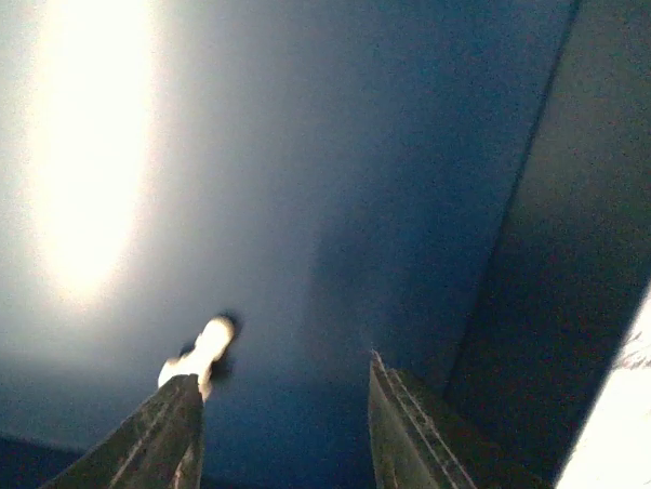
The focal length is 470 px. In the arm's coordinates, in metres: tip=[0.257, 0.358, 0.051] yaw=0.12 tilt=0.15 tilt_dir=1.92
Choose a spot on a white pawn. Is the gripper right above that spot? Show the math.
White pawn: pixel (212, 342)
Where the gripper would land: (302, 309)
Offset right in the image ≈ -0.026 m
Offset up in the image ≈ -0.011 m
Image right, in the arm's axes = (cos(yaw), sin(yaw)) = (cos(0.12), sin(0.12)) = (0.993, 0.120)
Image up, in the arm's axes = (-sin(yaw), cos(yaw)) = (-0.120, 0.993)
Move = offset right × image right + offset up × image up = -0.026 × (0.993, 0.120) + (-0.011) × (-0.120, 0.993) = (-0.024, -0.014) m
Target = tip + move = (0.257, 0.358) + (-0.024, -0.014) = (0.233, 0.344) m
Length of the move = √((-0.024)² + (-0.014)²) = 0.028 m
Lined up (within 0.02 m)? 0.028 ≥ 0.02, so no
